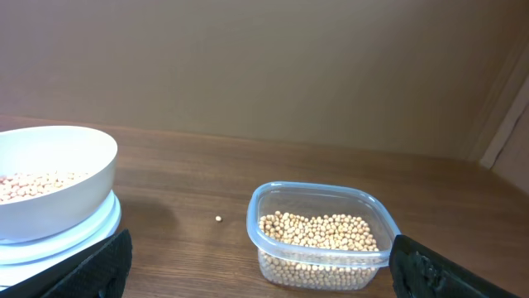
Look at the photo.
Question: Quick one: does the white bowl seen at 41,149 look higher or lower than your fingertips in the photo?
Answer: Higher.

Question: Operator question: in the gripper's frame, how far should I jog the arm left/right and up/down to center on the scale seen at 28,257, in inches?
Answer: Left by 8.7 inches, then down by 4.9 inches.

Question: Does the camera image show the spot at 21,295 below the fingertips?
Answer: Yes.

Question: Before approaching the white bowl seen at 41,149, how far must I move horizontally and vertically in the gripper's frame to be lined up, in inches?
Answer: Left by 11.4 inches, then down by 2.9 inches.

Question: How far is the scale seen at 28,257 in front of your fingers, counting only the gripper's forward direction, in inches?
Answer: 4.4 inches.

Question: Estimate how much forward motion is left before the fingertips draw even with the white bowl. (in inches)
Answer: 9.5 inches.

